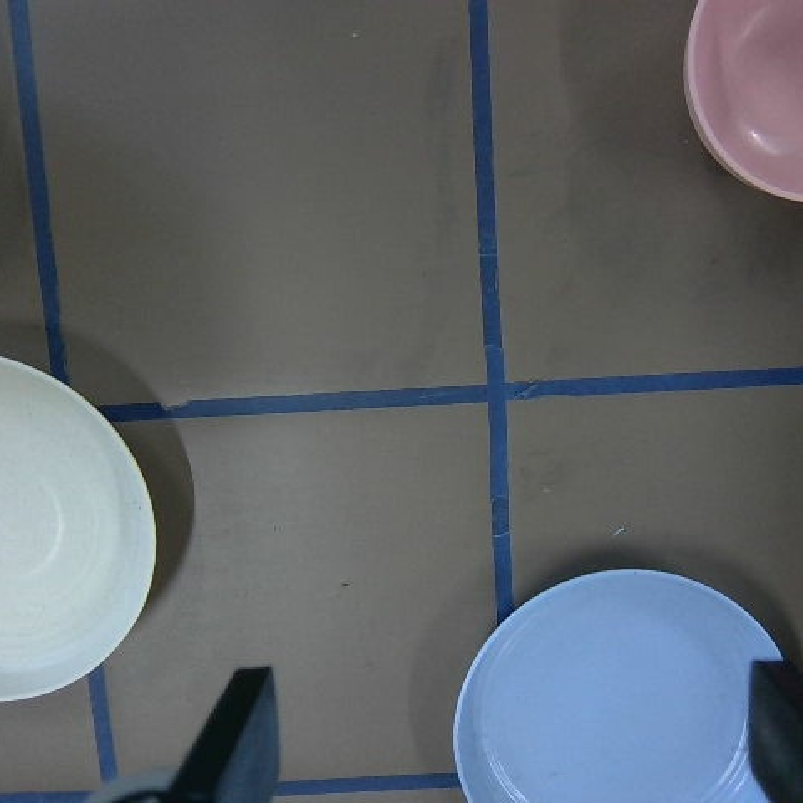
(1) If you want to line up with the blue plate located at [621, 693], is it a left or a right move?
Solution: Right
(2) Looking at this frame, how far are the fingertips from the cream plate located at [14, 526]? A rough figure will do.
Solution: Around 39 centimeters
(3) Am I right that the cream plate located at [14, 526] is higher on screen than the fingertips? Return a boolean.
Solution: True
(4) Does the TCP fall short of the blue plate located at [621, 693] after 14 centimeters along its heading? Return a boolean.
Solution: True
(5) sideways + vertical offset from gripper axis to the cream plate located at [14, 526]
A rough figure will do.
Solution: 26 centimeters to the left; 5 centimeters down
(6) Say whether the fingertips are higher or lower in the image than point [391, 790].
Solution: Higher
